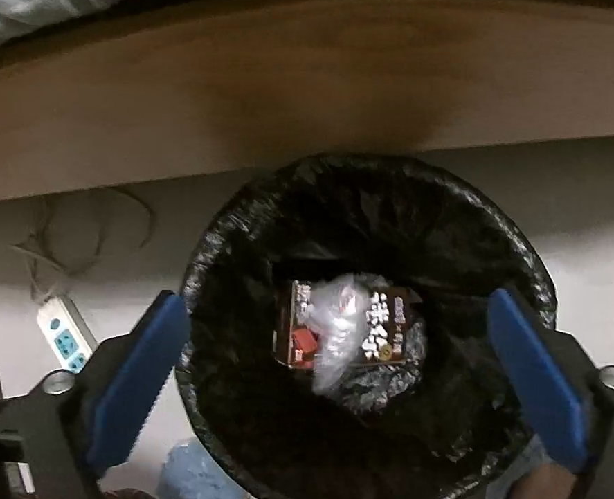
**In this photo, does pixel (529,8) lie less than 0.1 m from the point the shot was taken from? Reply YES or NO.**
NO

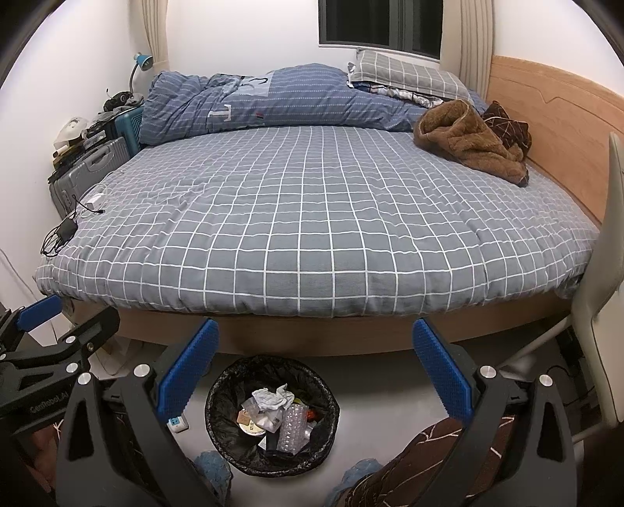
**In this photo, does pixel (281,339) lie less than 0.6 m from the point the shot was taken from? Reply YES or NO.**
YES

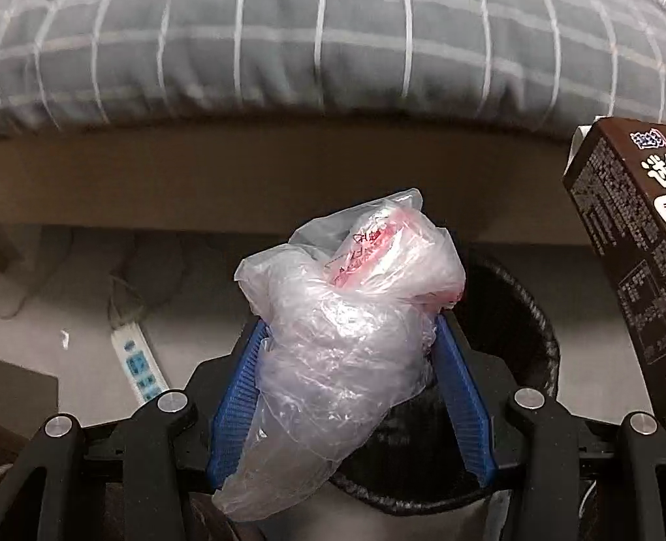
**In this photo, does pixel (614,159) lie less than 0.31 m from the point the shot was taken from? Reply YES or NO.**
YES

